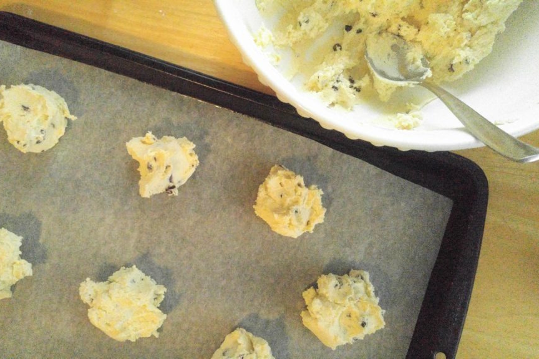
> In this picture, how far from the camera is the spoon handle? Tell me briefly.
The depth of the spoon handle is 31.0 cm.
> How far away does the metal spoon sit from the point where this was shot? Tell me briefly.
The depth of the metal spoon is 33.1 cm.
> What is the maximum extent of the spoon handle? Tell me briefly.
Lengthwise, the spoon handle comes in at around 9.0 cm.
